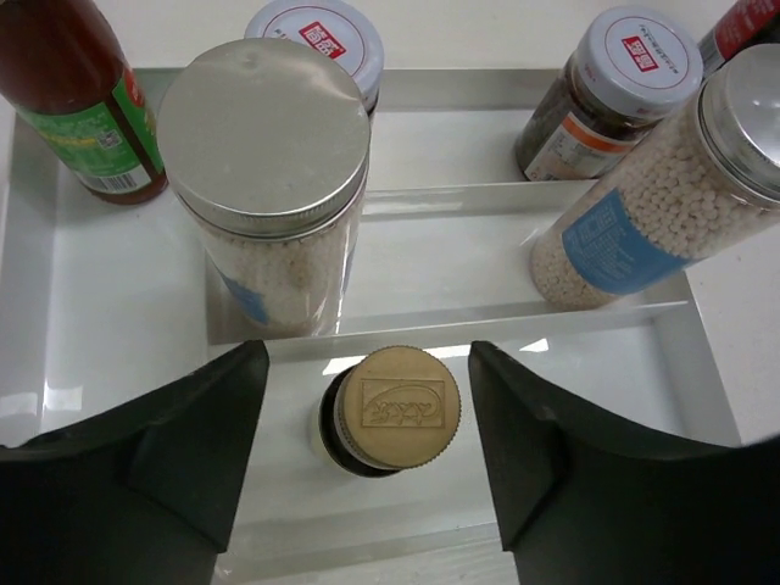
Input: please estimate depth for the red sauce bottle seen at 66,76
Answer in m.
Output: 0.185 m
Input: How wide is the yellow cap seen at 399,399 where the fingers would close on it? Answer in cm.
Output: 2.8 cm
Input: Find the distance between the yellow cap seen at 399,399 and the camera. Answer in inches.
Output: 4.2 in
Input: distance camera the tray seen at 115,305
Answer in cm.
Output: 25.9 cm
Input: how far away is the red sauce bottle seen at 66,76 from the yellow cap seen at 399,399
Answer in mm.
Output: 186 mm
